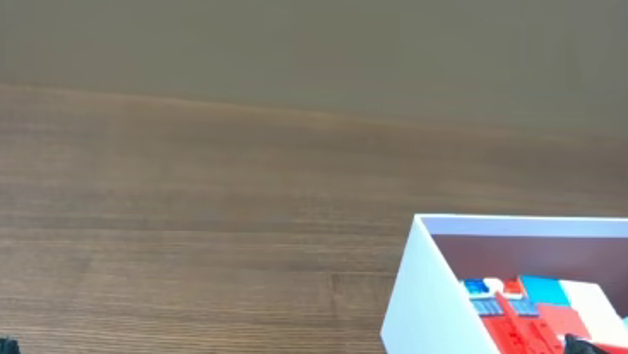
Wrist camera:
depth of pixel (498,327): 268 millimeters
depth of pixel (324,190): 485 millimeters
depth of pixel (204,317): 335 millimeters
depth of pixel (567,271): 344 millimeters
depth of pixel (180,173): 473 millimeters
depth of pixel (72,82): 590 millimeters
